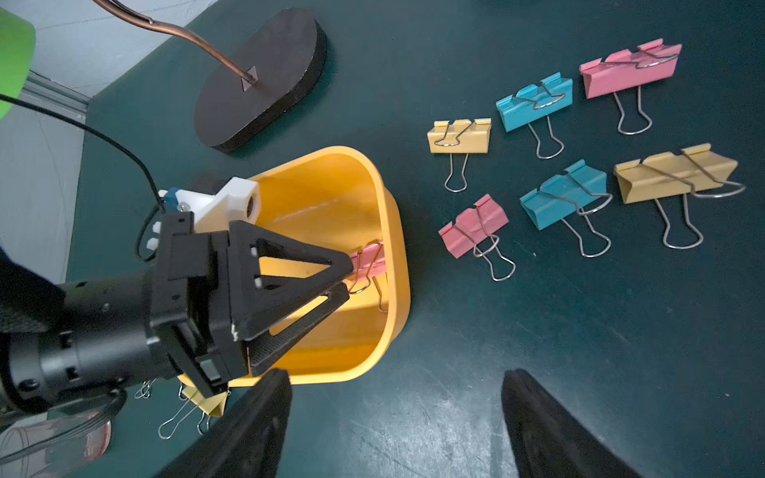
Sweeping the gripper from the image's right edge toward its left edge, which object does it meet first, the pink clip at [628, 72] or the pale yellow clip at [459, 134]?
the pink clip
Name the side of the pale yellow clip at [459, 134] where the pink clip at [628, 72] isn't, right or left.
left
